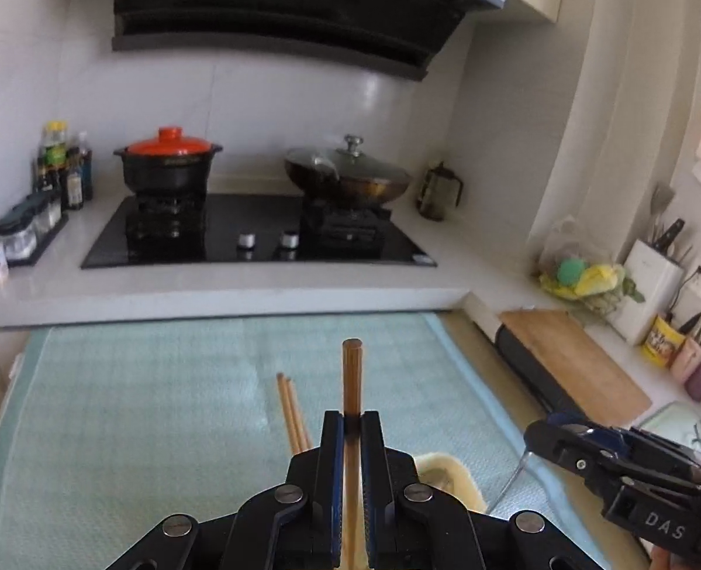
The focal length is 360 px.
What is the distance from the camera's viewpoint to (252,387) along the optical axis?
475 millimetres

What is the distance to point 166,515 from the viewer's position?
285 millimetres

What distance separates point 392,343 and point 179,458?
401 millimetres

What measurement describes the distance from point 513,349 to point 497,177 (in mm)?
561

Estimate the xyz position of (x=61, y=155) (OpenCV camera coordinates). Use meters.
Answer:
(-0.736, -0.364, 0.666)

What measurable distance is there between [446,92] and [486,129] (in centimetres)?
22.6

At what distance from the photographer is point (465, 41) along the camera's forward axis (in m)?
0.993

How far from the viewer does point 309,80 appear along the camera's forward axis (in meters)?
0.945

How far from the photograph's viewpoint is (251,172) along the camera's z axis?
3.404 feet

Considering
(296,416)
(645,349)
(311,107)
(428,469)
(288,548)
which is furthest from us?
(311,107)

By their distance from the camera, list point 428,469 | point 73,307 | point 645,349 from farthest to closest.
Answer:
point 645,349 → point 73,307 → point 428,469

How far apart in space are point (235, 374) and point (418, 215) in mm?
859

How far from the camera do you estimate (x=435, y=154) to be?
1.195 metres

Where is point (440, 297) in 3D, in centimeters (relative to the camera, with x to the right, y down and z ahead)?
(18.6, 2.4, 73.4)

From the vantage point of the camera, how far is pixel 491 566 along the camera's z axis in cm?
5.6

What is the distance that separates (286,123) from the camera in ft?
3.264

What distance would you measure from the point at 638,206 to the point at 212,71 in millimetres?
1185

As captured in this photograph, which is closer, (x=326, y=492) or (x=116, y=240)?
(x=326, y=492)

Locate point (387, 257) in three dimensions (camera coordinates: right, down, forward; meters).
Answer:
(0.082, -0.061, 0.793)

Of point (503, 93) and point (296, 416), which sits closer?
point (296, 416)

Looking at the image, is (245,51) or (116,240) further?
(245,51)

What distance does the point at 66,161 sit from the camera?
2.269ft

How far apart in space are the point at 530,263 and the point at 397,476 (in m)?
0.952
